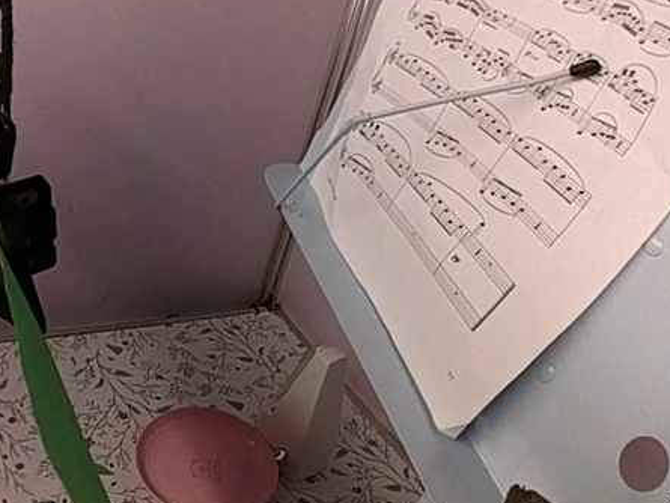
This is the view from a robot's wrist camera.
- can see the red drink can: False.
- the white metronome camera range (centimeters): 66
